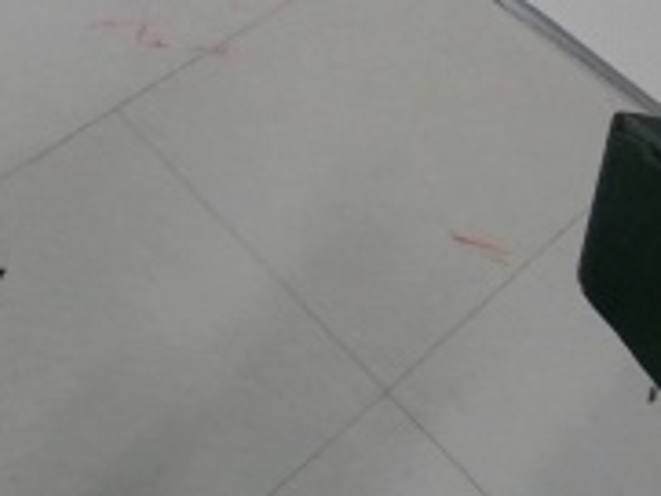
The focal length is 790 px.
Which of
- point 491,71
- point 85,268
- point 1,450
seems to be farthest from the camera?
point 491,71

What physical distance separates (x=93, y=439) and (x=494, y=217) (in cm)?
9.9

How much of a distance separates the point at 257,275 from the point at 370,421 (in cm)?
3.8

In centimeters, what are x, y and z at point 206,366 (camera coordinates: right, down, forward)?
(-2.5, 2.4, 15.6)

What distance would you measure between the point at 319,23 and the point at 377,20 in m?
0.016

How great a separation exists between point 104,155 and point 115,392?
0.057 m

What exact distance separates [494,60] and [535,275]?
0.061 m

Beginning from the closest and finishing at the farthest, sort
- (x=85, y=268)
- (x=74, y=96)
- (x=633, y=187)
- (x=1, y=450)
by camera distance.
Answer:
(x=633, y=187) → (x=1, y=450) → (x=85, y=268) → (x=74, y=96)

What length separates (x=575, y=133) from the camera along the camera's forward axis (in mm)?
199

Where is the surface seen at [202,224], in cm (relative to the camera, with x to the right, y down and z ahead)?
(-2.8, -0.5, 17.2)

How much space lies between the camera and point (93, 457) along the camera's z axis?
144 mm

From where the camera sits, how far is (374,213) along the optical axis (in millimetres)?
180

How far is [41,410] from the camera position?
0.146 m

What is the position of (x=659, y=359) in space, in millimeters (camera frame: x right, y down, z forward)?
(36, 12, 94)

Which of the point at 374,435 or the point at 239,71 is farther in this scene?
the point at 239,71

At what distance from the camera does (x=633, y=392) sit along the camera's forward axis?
167mm

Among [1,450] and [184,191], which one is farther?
[184,191]

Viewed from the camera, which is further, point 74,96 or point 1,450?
point 74,96

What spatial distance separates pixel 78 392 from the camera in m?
0.149

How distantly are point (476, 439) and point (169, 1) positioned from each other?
0.430 feet

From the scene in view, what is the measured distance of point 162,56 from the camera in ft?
0.633

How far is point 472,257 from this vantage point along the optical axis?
178 mm

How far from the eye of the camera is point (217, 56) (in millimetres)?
195
